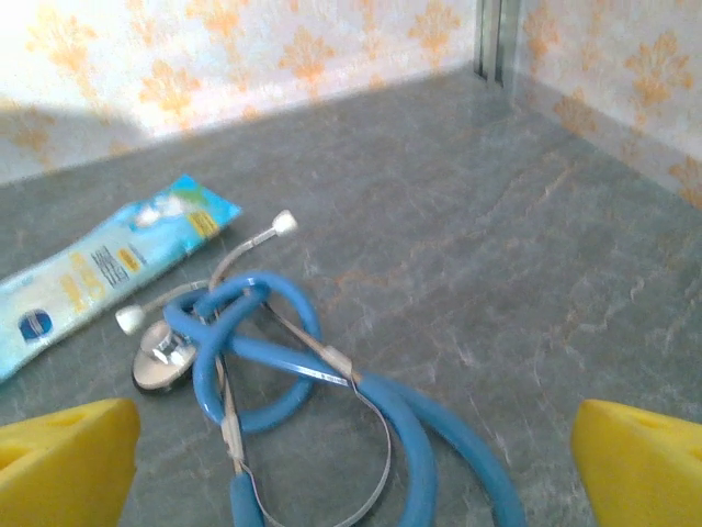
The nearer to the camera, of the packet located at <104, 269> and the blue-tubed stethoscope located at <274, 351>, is the blue-tubed stethoscope.
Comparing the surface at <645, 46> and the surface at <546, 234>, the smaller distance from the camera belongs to the surface at <546, 234>.
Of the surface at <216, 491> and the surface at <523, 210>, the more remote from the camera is the surface at <523, 210>.
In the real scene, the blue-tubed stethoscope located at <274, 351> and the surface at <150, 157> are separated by twelve inches, point to point.
